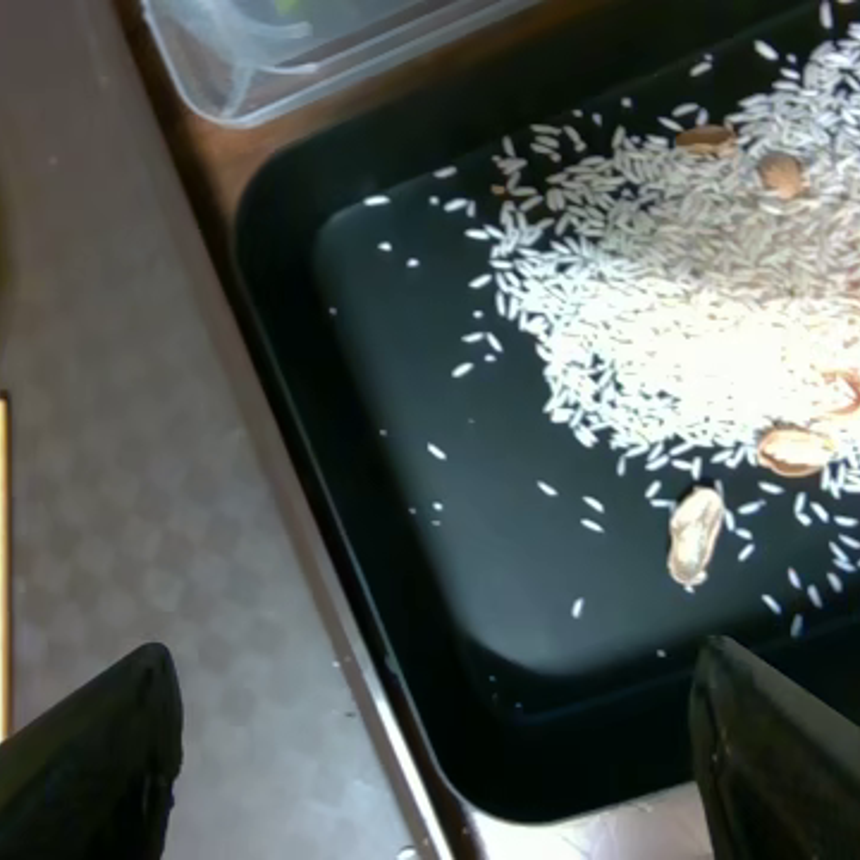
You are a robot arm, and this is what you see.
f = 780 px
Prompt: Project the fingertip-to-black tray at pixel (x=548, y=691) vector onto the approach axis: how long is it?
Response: 109 mm

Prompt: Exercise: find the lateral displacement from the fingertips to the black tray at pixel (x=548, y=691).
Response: Right 38 mm

